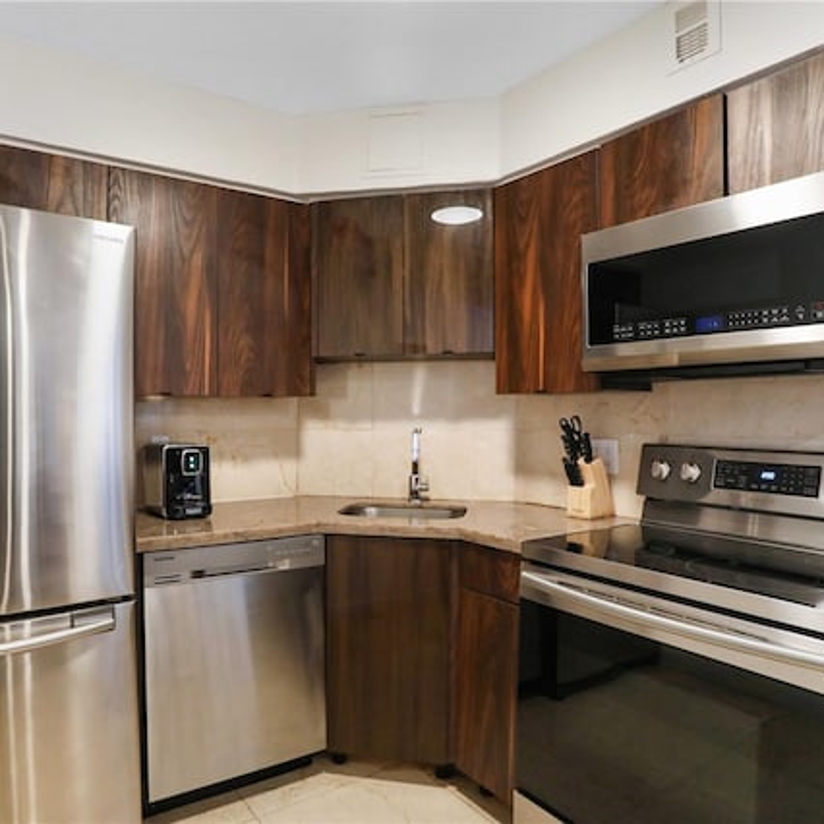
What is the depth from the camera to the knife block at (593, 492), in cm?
216.8
